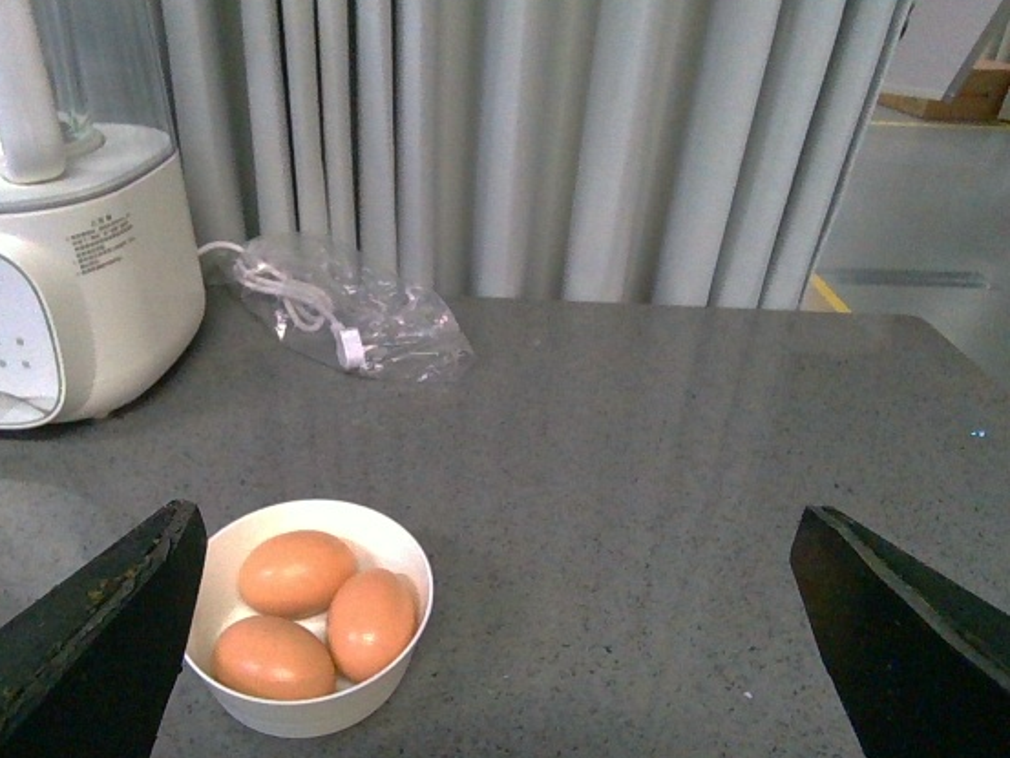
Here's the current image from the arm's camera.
For my lab report, what is the width of the smooth orange-brown oval egg at [269, 658]? (in cm)
3.3
Next: overall length of the smooth orange-brown oval egg at [269, 658]. (in cm)
5.3
Find the distance between the smooth orange-brown oval egg at [269, 658] and the camera. (in cm)
30.8
